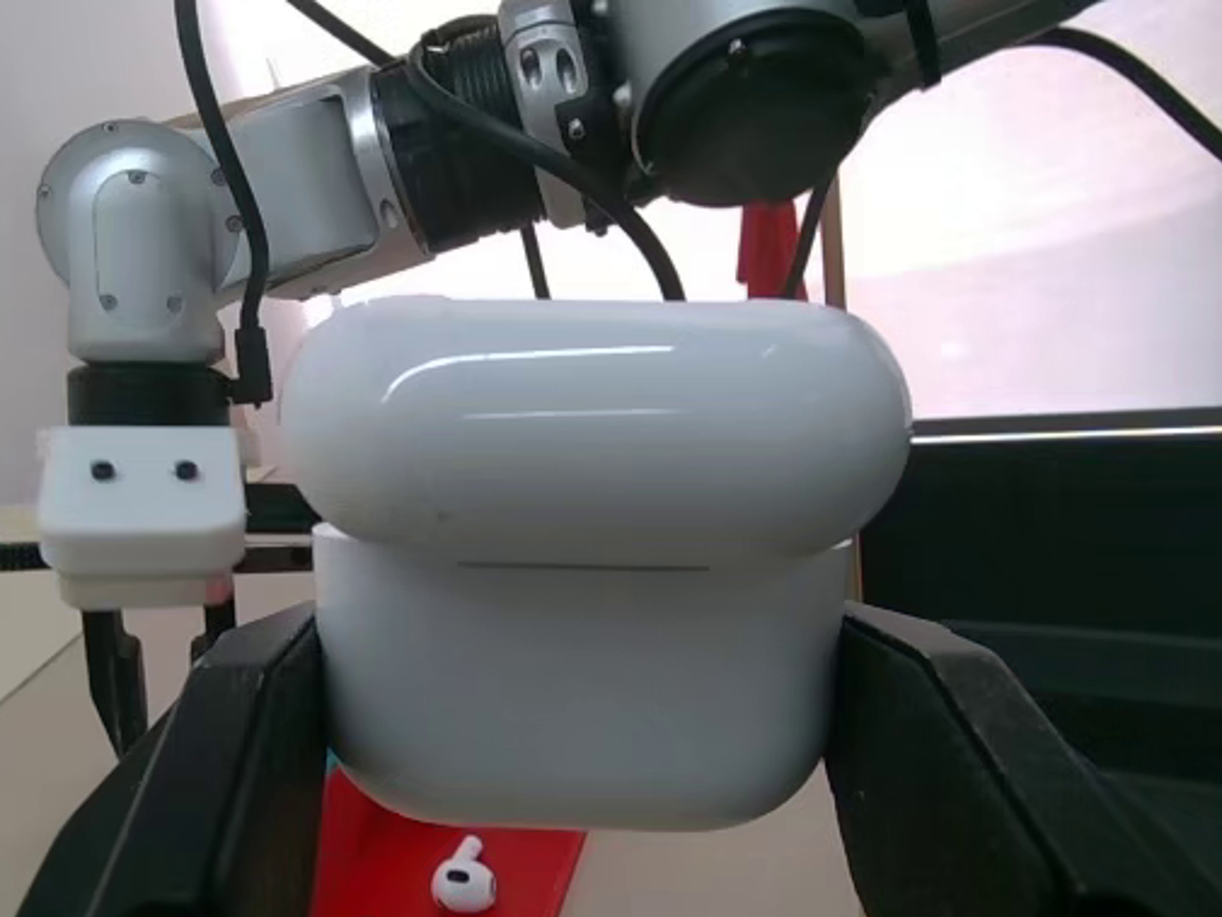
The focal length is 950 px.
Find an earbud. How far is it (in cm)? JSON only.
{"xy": [463, 881], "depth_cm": 25.7}
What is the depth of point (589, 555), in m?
0.080
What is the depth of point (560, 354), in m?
0.073
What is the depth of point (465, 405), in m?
0.073
